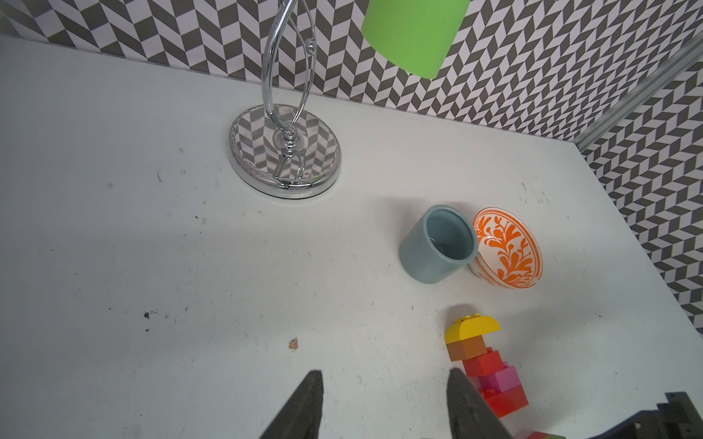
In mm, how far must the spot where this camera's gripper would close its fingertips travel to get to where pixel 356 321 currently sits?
194

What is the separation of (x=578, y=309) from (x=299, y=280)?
449 mm

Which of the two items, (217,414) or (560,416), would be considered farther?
(560,416)

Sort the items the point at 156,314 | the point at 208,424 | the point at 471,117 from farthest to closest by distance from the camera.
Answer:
1. the point at 471,117
2. the point at 156,314
3. the point at 208,424

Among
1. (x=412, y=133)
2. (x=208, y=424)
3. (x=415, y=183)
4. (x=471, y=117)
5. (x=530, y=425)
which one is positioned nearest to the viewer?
(x=208, y=424)

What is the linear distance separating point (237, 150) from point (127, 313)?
0.19 m

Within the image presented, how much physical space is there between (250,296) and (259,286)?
0.51 inches

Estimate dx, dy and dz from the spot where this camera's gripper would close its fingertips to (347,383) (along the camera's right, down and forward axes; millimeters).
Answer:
(-27, 91, 157)

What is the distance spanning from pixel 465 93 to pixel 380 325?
47.5cm

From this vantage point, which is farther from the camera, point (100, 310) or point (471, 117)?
point (471, 117)

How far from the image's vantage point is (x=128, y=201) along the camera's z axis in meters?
0.26

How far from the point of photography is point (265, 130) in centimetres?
33.0

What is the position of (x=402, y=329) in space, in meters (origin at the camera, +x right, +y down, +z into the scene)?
(0.035, 0.105, 0.297)

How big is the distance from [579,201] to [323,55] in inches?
24.09

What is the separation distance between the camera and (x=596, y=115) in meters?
0.67

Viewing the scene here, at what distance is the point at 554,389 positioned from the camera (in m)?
0.33

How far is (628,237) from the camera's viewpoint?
57.4 centimetres

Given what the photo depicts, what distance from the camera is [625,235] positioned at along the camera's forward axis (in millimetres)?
573

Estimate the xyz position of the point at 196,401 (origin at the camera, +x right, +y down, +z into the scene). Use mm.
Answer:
(-151, 132, 209)

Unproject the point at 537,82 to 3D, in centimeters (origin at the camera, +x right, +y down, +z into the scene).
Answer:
(35.5, -31.5, 53.5)

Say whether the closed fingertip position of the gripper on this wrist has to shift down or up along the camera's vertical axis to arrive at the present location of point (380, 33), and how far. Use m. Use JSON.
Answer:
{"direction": "up", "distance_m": 0.213}

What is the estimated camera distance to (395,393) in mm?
264

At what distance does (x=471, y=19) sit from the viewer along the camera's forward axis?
401 mm

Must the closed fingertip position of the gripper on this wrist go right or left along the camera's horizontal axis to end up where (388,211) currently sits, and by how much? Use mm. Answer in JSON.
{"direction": "right", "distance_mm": 23}

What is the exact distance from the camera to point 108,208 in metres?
0.25

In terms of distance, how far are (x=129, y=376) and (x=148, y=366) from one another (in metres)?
0.01

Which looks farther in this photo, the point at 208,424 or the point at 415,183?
the point at 415,183
